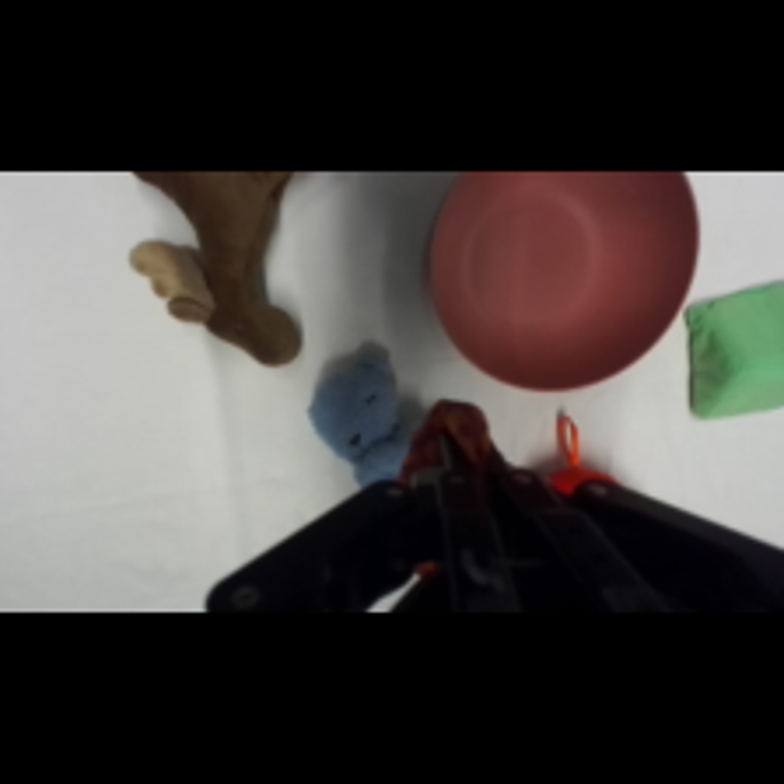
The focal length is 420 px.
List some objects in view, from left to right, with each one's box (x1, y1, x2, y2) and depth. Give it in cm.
1. brown plush toy: [133, 172, 301, 368], 27.4 cm
2. blue plush toy: [312, 346, 420, 486], 31.1 cm
3. pink bowl: [430, 172, 700, 392], 33.4 cm
4. red object with loop: [550, 416, 616, 497], 33.4 cm
5. green block: [686, 284, 784, 420], 31.3 cm

